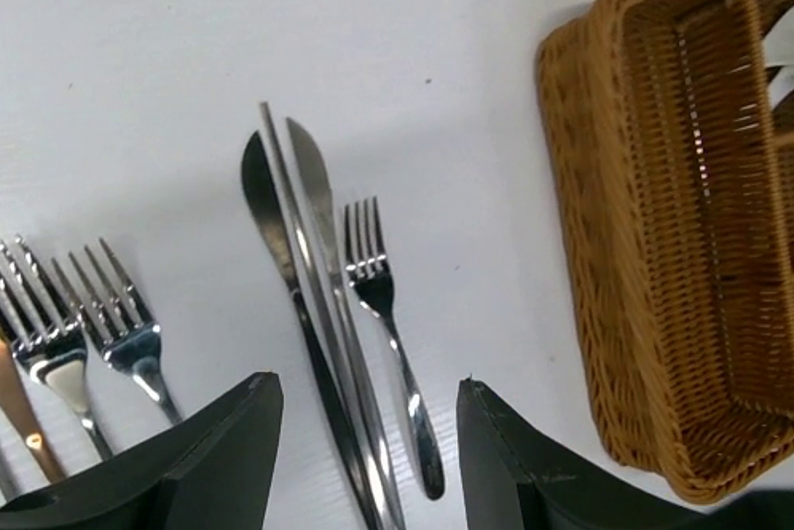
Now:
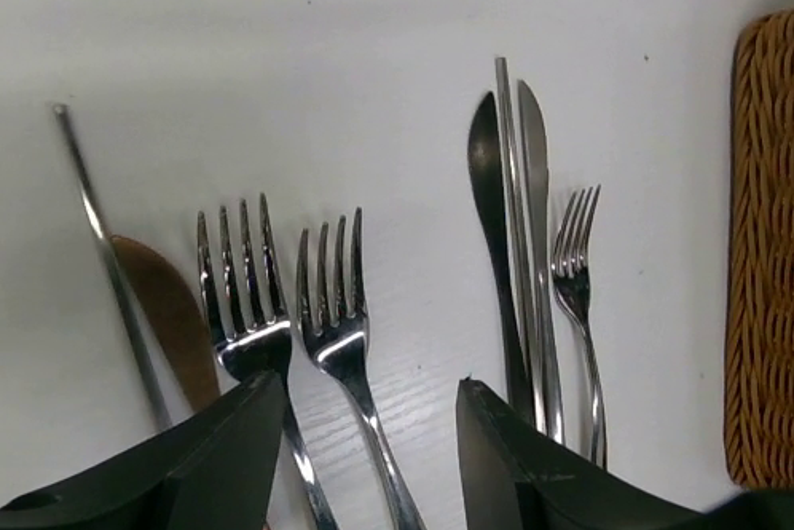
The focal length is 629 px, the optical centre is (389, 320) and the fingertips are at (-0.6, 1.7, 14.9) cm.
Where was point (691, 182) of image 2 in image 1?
[503, 183]
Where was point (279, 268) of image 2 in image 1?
[61, 294]
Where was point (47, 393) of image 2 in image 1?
out of view
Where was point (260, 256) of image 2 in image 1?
[37, 284]
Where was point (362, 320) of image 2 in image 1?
[151, 329]
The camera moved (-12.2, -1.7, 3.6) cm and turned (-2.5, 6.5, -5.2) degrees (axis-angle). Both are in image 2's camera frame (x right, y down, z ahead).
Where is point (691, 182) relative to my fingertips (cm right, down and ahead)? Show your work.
Same point in image 1: (503, 183)
Lens distortion: small
Without the rotation = (503, 183) rotated by (2.5, -6.5, 5.2) degrees = (444, 164)
Shift in x = 444 − 691 = -247 px
Pixels from centre = 444 − 389 = 55 px
Depth = (focal length × move right − pixels from centre × move ahead) / shift = (629 × (-12.2) − 55 × 3.6) / (-247) = (-7673.8 − 198) / (-247) = -7871.8 / (-247) = 31.9 cm
Right of the camera ≈ 15.5 cm
Down from the camera ≈ -7.0 cm
Offset = (right, down, depth) − fingertips = (15.5, -7.0, 31.9) − (-0.6, 1.7, 14.9) = (16.1, -8.7, 17.0) cm
Between the fingers? no
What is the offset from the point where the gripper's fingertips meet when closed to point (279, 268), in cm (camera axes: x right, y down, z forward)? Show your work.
Same point in image 1: (61, 294)
Lens distortion: small
Without the rotation = (61, 294) rotated by (2.5, -6.5, 5.2) degrees = (-32, 228)
Shift in x = -32 − 279 = -311 px
Pixels from centre = -32 − 389 = -421 px
Depth = (focal length × move right − pixels from centre × move ahead) / shift = (629 × (-12.2) − (-421) × 3.6) / (-311) = (-7673.8 − (-1515.6)) / (-311) = -6158.2 / (-311) = 19.8 cm
Right of the camera = (x − centre x) × depth / focal length = (279 − 389) × 19.8 / 629 = -3.5 cm
Down from the camera = (y − centre y) × depth / focal length = (268 − 320) × 19.8 / 629 = -1.6 cm
Offset = (right, down, depth) − fingertips = (-3.5, -1.6, 19.8) − (-0.6, 1.7, 14.9) = (-2.9, -3.3, 4.9) cm
Between the fingers? no
